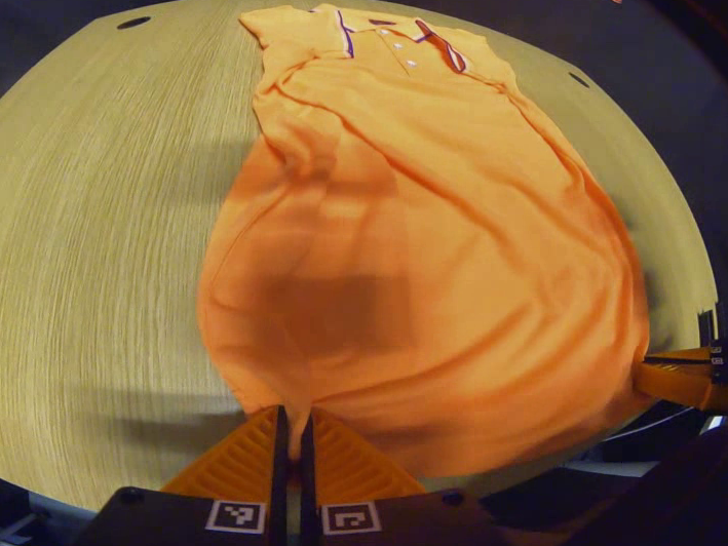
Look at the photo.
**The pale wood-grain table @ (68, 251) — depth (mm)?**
Maybe 135 mm.

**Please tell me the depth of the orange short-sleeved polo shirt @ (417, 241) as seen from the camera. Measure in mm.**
The camera is 179 mm from the orange short-sleeved polo shirt @ (417, 241).

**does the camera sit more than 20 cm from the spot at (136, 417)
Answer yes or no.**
no

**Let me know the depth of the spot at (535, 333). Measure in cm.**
17.5 cm from the camera.

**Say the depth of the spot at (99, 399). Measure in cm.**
Estimated at 11.4 cm.

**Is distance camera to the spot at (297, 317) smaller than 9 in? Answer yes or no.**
yes

